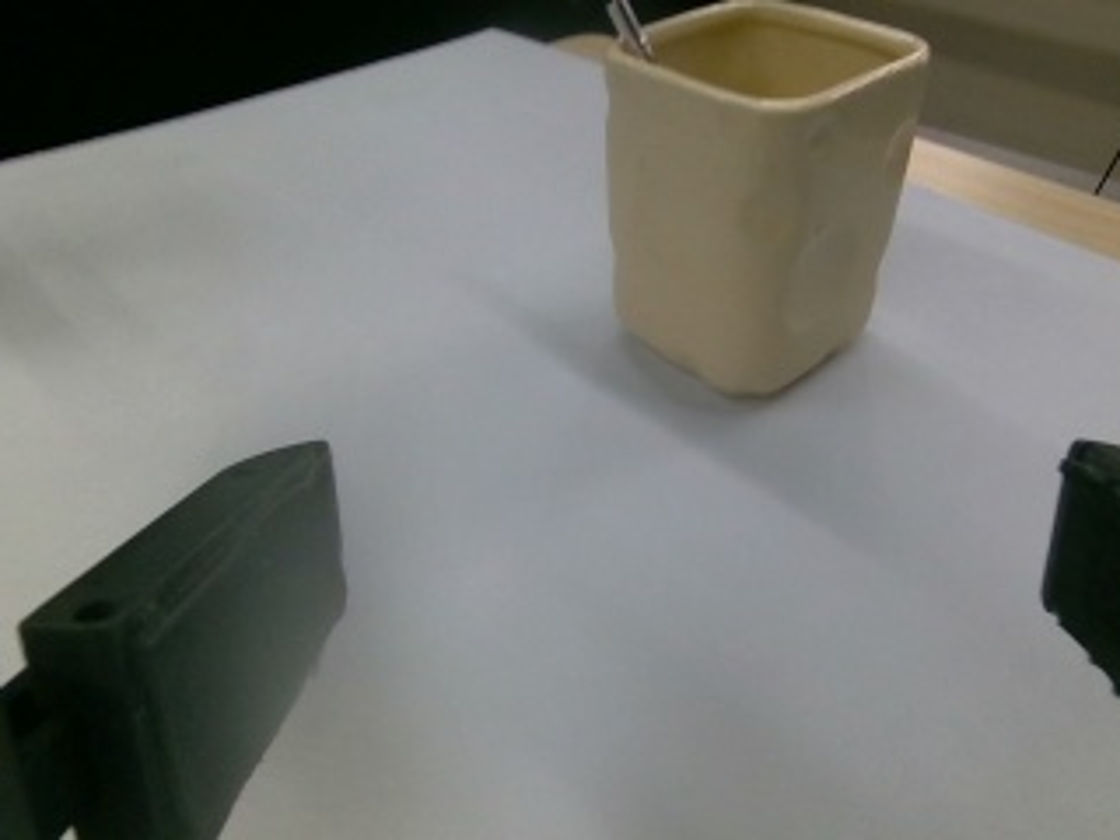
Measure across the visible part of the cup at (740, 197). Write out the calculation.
Physical size ≈ 9.5 cm
Endpoints: (610, 197), (897, 197)
Size in the image = 897 − 610 = 287 px
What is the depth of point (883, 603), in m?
0.213
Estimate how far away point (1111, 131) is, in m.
1.243
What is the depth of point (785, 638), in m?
0.206
